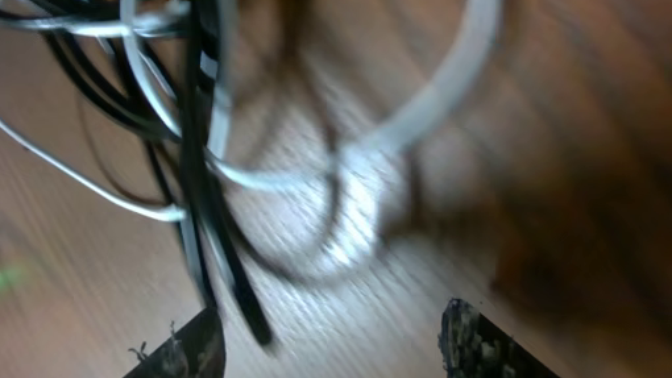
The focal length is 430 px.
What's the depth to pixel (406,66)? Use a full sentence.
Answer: The estimated depth of pixel (406,66) from the camera is 10.1 cm.
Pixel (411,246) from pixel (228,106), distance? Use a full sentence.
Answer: The distance of pixel (411,246) from pixel (228,106) is about 6.9 cm.
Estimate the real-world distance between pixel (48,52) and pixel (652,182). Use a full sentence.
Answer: The 3D distance between pixel (48,52) and pixel (652,182) comes to 20.8 cm.
